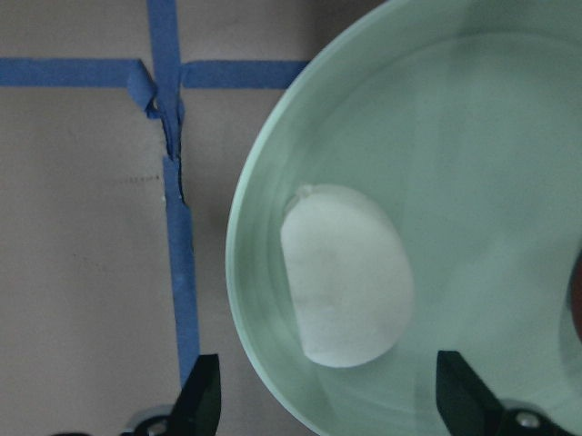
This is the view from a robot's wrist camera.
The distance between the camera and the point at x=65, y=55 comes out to 150 mm.
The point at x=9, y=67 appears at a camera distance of 151 mm.
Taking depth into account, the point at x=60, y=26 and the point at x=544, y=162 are 187 mm apart.
